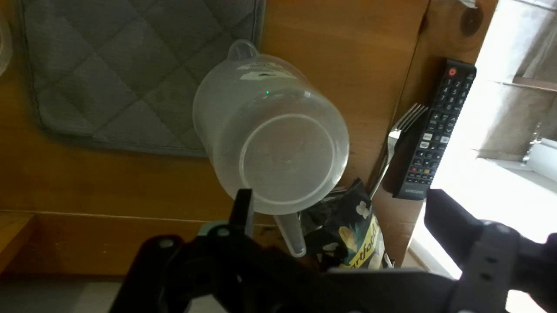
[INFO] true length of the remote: 167 mm.
